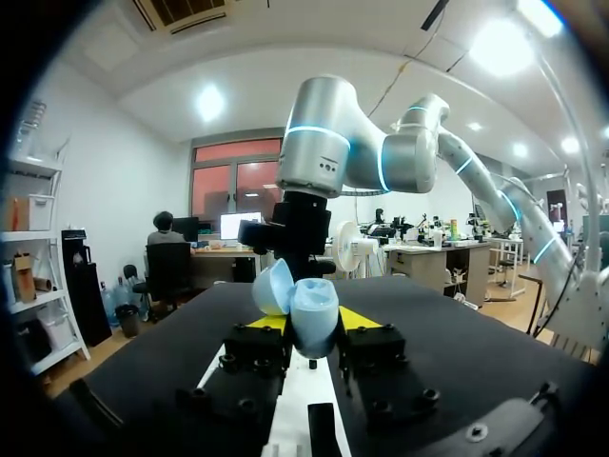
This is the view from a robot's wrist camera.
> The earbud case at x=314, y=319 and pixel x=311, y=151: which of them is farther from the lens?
pixel x=311, y=151
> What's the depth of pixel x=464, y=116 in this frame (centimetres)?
193.2 cm
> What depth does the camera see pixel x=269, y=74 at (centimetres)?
156.7 cm
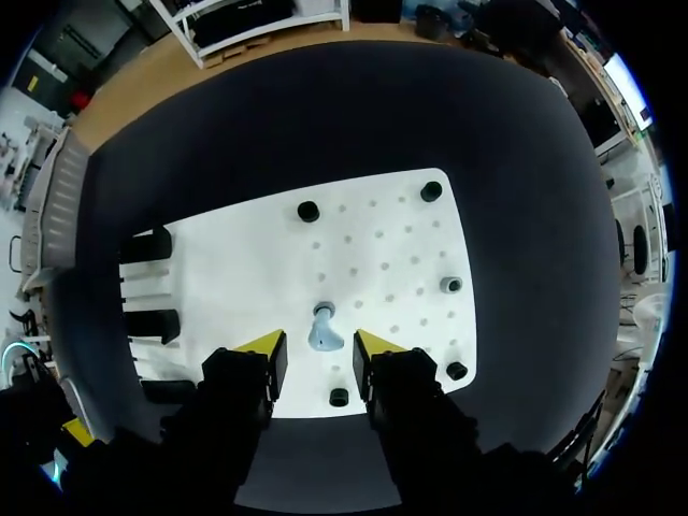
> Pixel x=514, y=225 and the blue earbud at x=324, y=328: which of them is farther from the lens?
pixel x=514, y=225
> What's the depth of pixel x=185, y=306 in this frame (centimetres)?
14.5 cm
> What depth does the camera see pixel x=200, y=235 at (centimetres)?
15.1 cm
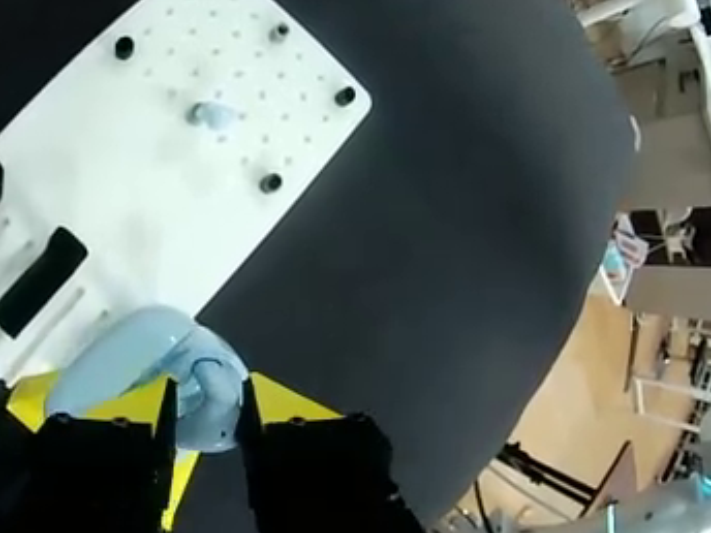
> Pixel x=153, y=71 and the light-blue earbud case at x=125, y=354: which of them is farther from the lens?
pixel x=153, y=71
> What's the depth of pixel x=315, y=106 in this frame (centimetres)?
27.3 cm
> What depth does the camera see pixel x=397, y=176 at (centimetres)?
31.4 cm
